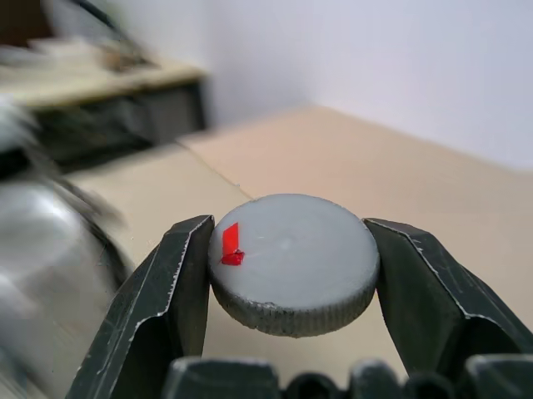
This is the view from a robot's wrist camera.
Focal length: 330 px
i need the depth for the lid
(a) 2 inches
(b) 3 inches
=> b
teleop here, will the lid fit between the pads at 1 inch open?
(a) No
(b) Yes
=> a
